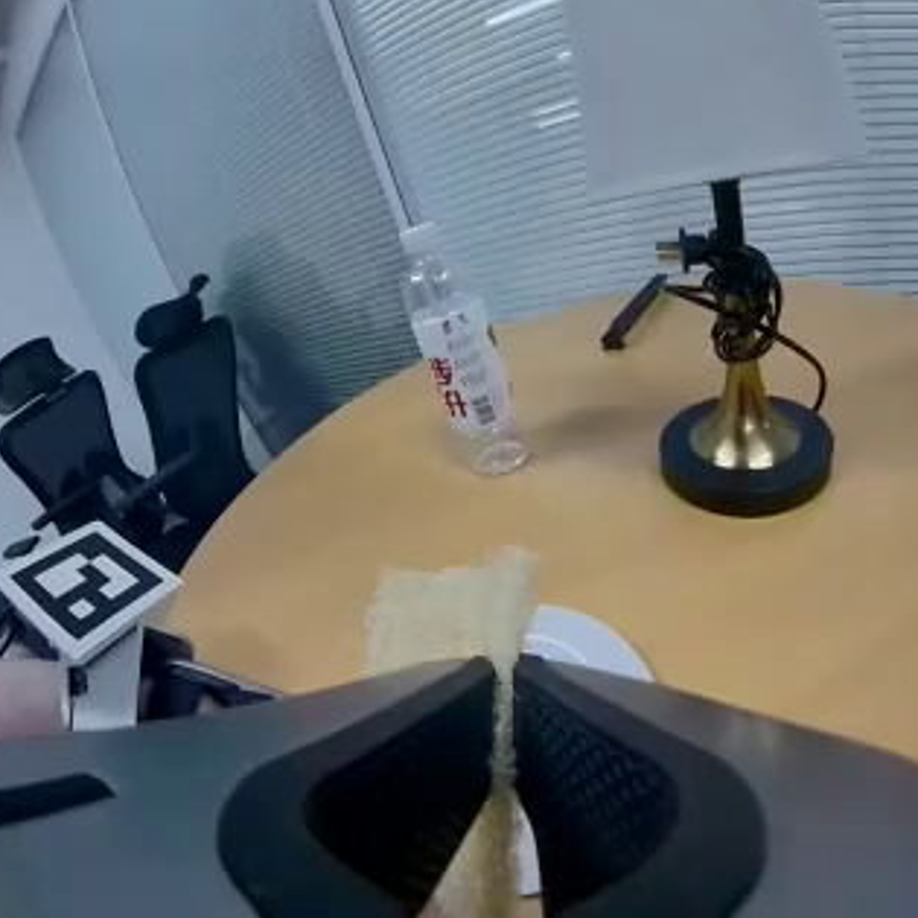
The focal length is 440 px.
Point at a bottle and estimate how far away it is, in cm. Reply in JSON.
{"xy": [453, 336], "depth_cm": 34.1}
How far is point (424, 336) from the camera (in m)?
0.348
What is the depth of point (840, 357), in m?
0.409
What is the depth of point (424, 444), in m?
0.522
